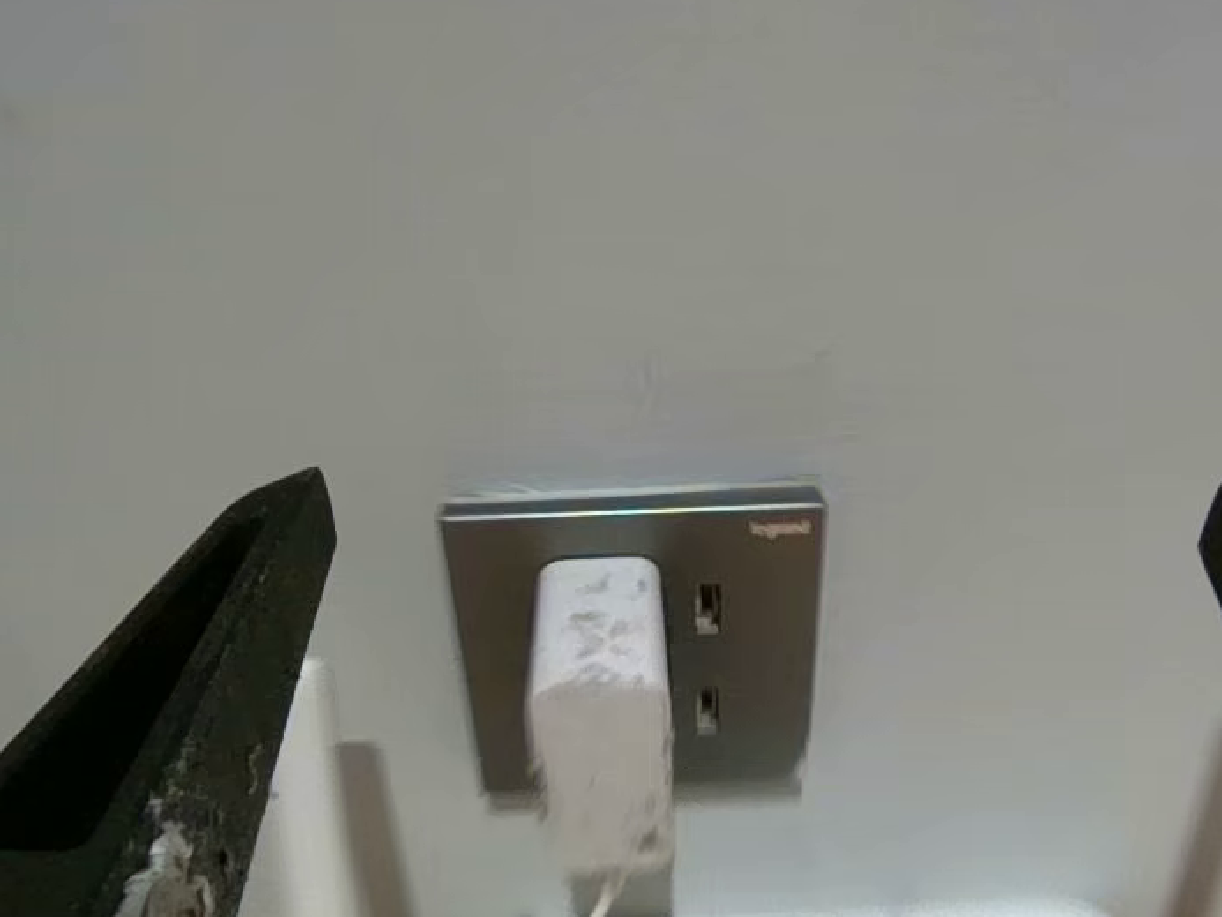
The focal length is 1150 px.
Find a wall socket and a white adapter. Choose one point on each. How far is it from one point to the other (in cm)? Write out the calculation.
Wall socket: pixel (732, 538), depth: about 26.4 cm
White adapter: pixel (598, 697), depth: about 24.6 cm
Gap in the image plane: about 4.5 cm
Depth gap = 26.4 - 24.6 = 1.8 cm
Total distance = sqrt(gap in the image plane^2 + depth gap^2) = sqrt(4.5^2 + 1.8^2) = 4.8 cm
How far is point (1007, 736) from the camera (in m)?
0.32
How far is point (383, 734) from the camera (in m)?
0.30
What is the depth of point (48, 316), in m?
0.24
